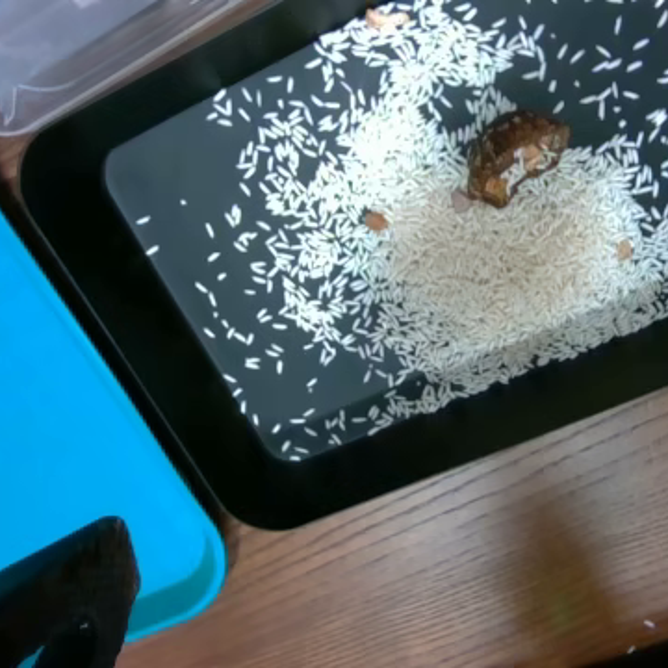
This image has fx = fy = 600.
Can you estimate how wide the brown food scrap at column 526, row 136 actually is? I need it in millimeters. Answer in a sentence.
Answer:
I'd say 28 mm.
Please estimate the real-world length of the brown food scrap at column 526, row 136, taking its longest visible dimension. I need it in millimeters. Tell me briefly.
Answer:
Estimated 41 mm.
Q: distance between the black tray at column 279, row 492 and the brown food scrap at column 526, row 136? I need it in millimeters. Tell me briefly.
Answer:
About 195 mm.
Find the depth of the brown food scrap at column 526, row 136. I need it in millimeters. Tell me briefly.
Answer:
225 mm from the camera.
